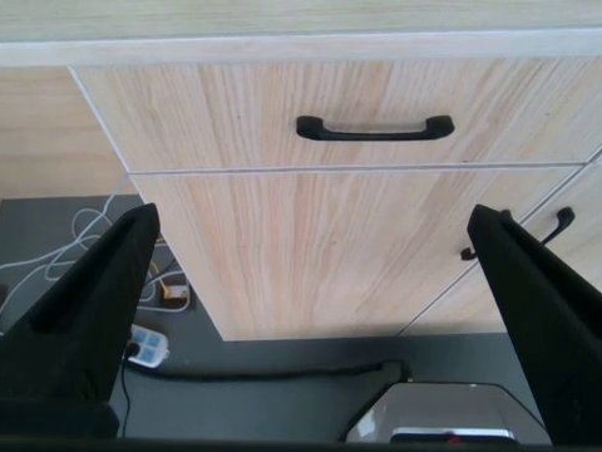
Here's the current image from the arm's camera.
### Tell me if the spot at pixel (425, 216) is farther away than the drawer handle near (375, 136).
yes

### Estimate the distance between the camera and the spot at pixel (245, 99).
12.6 inches

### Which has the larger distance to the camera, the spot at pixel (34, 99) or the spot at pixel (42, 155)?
the spot at pixel (42, 155)

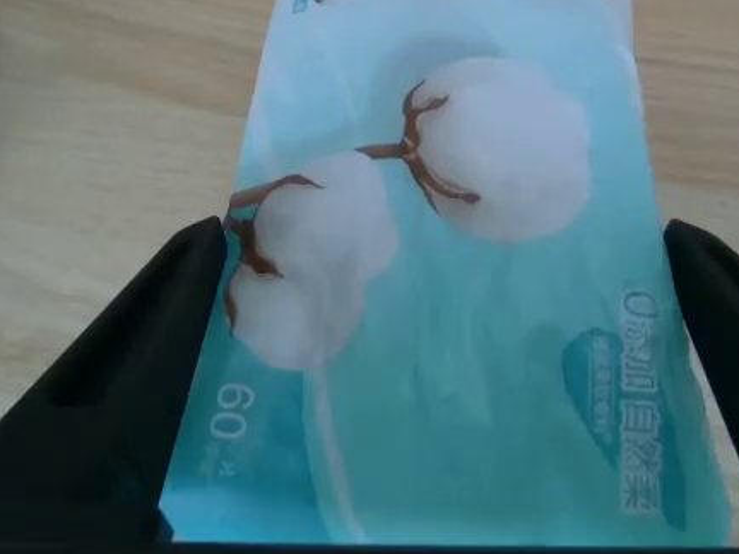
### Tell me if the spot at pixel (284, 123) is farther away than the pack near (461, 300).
yes

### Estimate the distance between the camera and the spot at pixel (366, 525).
3.8 inches

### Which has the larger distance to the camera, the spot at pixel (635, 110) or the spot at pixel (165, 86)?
the spot at pixel (165, 86)

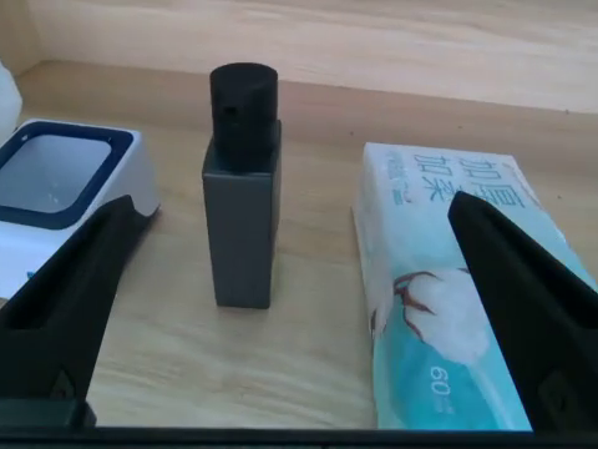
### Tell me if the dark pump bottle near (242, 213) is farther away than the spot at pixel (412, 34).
no

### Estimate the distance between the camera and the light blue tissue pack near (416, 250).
8.2 inches

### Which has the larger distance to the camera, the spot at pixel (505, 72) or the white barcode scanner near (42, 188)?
the spot at pixel (505, 72)

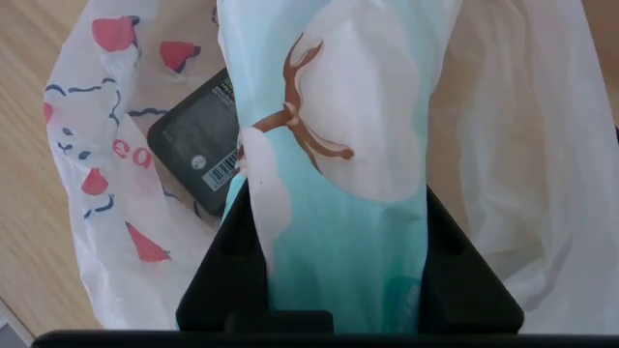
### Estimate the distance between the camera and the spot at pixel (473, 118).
7.3 inches

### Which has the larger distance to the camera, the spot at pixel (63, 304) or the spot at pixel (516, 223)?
the spot at pixel (63, 304)

